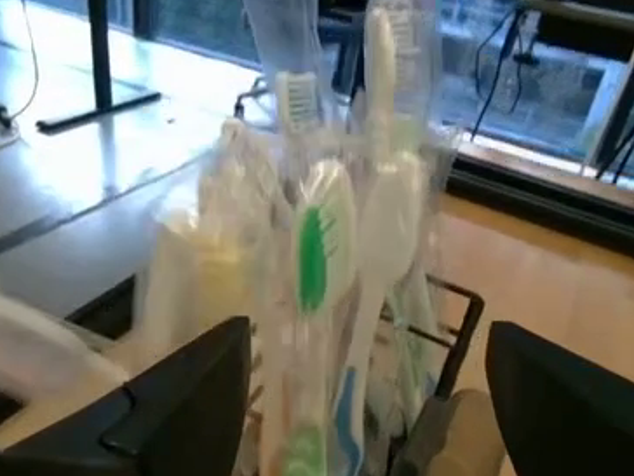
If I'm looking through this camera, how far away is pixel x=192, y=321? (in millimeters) About 114mm
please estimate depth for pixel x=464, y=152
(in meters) About 0.632m
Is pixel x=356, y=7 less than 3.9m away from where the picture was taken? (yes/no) Yes
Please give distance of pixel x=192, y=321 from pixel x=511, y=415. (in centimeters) About 6.3cm
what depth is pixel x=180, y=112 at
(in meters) About 2.926m
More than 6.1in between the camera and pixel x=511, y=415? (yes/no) No
